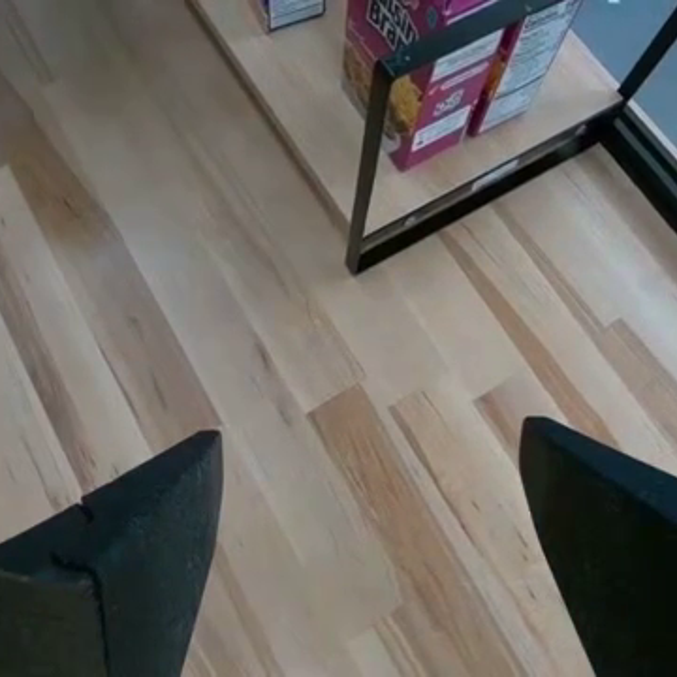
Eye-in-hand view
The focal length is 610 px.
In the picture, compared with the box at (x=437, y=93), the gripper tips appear lower.
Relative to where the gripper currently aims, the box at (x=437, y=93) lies 0.048m to the right and 0.064m up.
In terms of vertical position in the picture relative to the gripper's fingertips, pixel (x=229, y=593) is further down.
